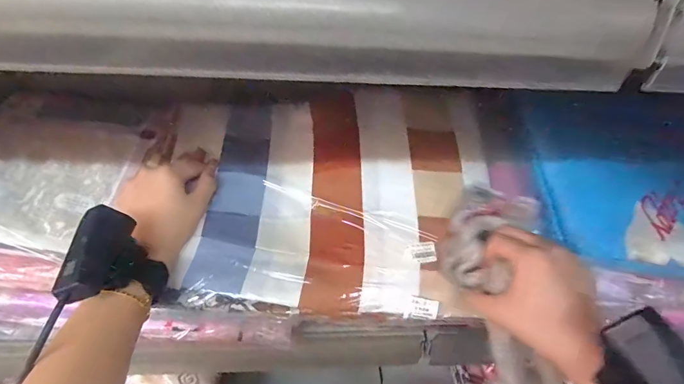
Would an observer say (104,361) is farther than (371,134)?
No

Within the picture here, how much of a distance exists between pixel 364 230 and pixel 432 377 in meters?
0.448

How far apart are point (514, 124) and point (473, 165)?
0.083m

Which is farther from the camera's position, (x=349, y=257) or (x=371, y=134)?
(x=371, y=134)

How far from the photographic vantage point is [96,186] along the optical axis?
40.3 cm

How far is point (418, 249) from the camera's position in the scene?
0.362m

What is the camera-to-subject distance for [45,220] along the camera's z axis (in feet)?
1.203

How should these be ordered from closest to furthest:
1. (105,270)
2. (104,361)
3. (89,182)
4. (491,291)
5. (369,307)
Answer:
(104,361), (105,270), (491,291), (369,307), (89,182)

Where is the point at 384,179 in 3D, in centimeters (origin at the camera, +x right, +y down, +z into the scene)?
(4.4, -1.3, 39.1)

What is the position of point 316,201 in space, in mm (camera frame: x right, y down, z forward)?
(-27, 10, 392)

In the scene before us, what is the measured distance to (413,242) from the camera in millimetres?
364

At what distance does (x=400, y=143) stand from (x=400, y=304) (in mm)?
170

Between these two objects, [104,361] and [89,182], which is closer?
[104,361]

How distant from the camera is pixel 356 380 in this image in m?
0.695

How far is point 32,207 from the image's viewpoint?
1.215 feet

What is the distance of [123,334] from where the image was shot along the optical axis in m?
0.260

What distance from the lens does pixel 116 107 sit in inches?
17.83

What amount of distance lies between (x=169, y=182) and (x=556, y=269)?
328 millimetres

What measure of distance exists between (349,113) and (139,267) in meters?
0.262

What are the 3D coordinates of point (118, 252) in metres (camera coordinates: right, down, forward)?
(-0.170, 0.046, 0.281)

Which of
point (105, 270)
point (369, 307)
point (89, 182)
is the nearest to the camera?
point (105, 270)

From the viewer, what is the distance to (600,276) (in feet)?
1.368

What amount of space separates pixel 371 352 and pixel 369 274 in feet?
0.510
